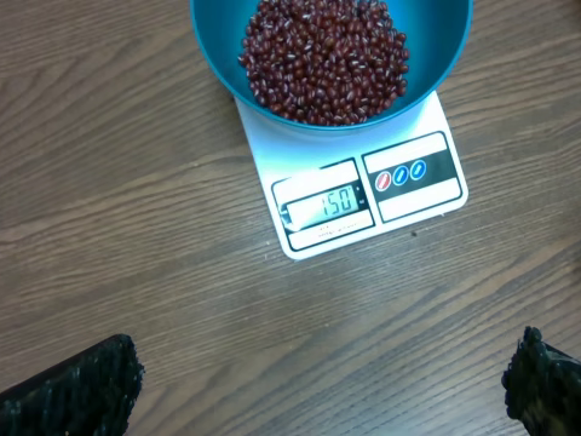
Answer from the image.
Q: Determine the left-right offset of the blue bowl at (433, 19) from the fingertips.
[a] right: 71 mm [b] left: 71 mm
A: a
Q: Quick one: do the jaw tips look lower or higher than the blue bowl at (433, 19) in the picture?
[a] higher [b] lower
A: b
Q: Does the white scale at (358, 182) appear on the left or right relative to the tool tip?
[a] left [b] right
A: b
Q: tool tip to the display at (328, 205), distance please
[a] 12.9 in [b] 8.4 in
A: b
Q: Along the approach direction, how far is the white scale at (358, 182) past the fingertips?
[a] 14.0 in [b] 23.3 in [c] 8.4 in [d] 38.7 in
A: c
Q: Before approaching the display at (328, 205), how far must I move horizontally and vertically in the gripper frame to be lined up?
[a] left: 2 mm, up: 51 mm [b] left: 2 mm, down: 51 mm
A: b
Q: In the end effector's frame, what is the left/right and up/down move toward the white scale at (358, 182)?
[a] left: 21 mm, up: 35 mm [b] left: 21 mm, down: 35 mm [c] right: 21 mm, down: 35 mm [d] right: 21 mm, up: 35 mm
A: c
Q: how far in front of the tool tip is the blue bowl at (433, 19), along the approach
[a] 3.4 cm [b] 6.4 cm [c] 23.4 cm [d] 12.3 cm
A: c
